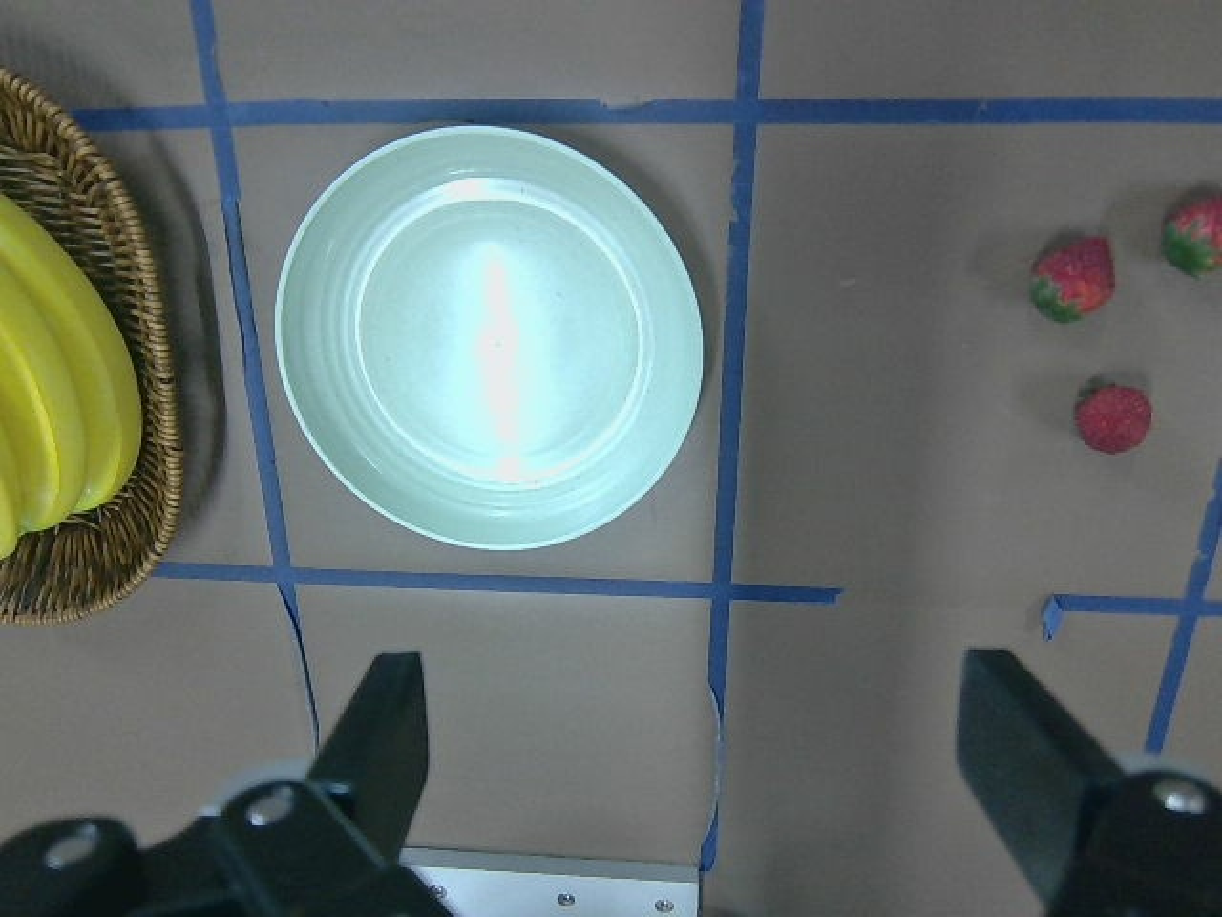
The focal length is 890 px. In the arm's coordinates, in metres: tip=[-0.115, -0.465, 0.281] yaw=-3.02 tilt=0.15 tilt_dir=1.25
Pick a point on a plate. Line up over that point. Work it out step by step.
Plate: at (489, 344)
Where the gripper would land: (698, 350)
Gap right in the picture ≈ -0.099 m
Gap up in the picture ≈ 0.000 m
Picture right, in the arm's axes = (cos(yaw), sin(yaw)) = (cos(-3.02), sin(-3.02)) = (-0.993, -0.121)
Picture up, in the arm's axes = (-sin(yaw), cos(yaw)) = (0.121, -0.993)
Move = gap right · picture right + gap up · picture up = -0.099 · (-0.993, -0.121) + 0.000 · (0.121, -0.993) = (0.098, 0.012) m
Goal = tip + move = (-0.115, -0.465) + (0.098, 0.012) = (-0.017, -0.453) m
Length of the move = √(0.098² + 0.012²) = 0.099 m
Lined up before the move (within 0.02 m)? 0.099 ≥ 0.02, so no
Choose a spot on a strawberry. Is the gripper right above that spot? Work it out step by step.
Strawberry: at (1072, 277)
Where the gripper would land: (698, 350)
Gap right in the picture ≈ 0.156 m
Gap up in the picture ≈ 0.032 m
Picture right, in the arm's axes = (cos(yaw), sin(yaw)) = (cos(-3.02), sin(-3.02)) = (-0.993, -0.121)
Picture up, in the arm's axes = (-sin(yaw), cos(yaw)) = (0.121, -0.993)
Move = gap right · picture right + gap up · picture up = 0.156 · (-0.993, -0.121) + 0.032 · (0.121, -0.993) = (-0.151, -0.051) m
Goal = tip + move = (-0.115, -0.465) + (-0.151, -0.051) = (-0.266, -0.516) m
Length of the move = √((-0.151)² + (-0.051)²) = 0.159 m
Lined up (within 0.02 m)? 0.159 ≥ 0.02, so no
